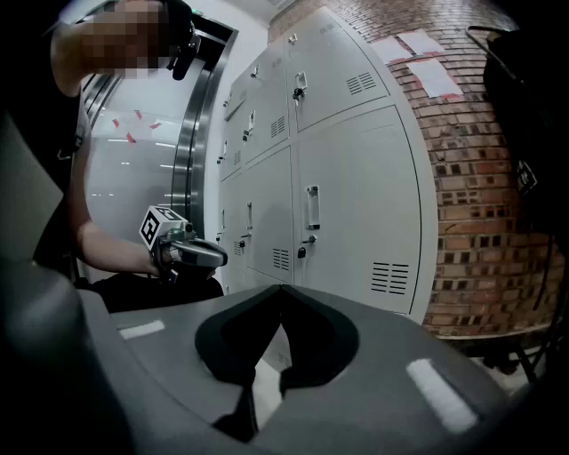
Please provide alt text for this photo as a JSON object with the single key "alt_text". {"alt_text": "Wide-angle view from a gripper facing light grey metal lockers, with a person on the left and a brick wall on the right."}
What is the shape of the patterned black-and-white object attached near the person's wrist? It is shaped like a cube.
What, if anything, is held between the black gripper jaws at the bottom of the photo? The gripper jaws do not appear to be holding anything.
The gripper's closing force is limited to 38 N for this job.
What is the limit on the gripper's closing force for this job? 38 N
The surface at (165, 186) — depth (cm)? 70.7 cm
